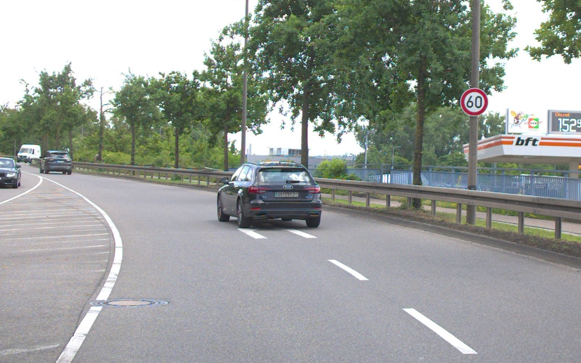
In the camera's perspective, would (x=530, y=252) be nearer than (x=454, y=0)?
Yes

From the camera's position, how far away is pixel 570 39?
20715 millimetres

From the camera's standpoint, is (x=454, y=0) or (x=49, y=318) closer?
(x=49, y=318)

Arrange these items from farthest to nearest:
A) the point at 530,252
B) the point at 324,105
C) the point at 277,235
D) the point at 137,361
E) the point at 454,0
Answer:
1. the point at 324,105
2. the point at 454,0
3. the point at 277,235
4. the point at 530,252
5. the point at 137,361

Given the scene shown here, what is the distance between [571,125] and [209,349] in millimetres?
42203

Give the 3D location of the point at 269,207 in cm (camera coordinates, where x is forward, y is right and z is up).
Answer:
(2554, -44, -54)

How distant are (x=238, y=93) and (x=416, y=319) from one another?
140 feet

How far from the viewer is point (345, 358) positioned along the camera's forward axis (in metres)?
10.0

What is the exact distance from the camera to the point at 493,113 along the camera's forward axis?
26028 mm

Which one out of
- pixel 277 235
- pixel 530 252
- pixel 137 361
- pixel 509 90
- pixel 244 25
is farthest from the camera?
pixel 244 25

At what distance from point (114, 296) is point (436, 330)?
15.1 feet

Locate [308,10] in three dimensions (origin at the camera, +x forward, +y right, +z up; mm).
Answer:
(43233, 613, 5954)

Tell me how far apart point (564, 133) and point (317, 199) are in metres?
27.5

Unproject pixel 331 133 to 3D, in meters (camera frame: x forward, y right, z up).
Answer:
(46.81, 1.56, 1.82)

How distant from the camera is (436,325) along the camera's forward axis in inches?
472

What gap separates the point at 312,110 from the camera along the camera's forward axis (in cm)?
4373

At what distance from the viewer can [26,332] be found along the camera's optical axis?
11826 mm

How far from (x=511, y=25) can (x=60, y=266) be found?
16.2 m

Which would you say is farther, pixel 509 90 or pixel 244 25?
pixel 244 25

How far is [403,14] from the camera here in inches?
1243

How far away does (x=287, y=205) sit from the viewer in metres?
25.5

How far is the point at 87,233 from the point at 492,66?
38.9 feet

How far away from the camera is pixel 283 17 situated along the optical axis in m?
43.5
